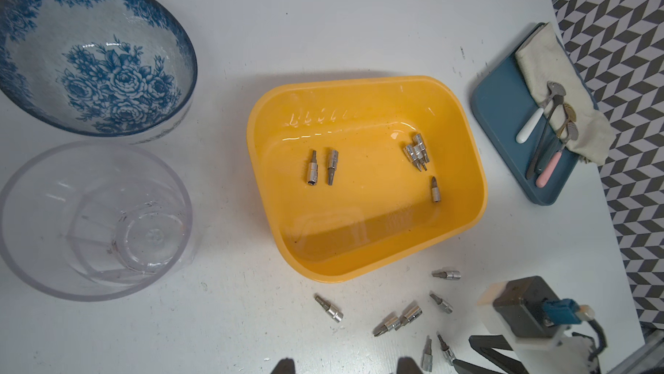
Moving straight along its axis, the tool tip reaches the level of the storage box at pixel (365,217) after 20.5 centimetres.
I need to move sideways to line up with the storage box, and the move is 4.9 centimetres to the right.
